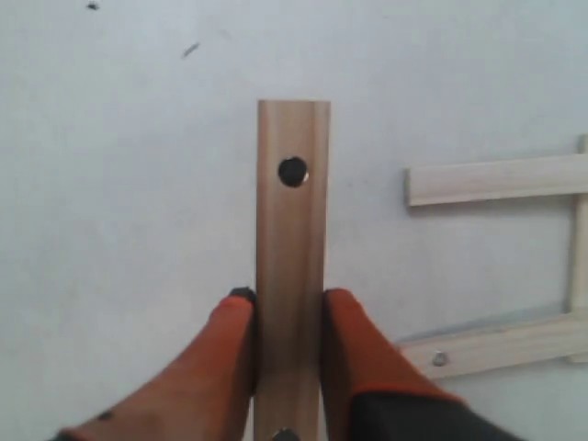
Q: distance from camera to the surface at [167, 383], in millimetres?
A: around 71 millimeters
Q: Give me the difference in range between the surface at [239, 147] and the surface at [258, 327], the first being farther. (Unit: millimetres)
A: around 109 millimeters
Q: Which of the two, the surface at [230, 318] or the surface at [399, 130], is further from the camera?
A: the surface at [399, 130]
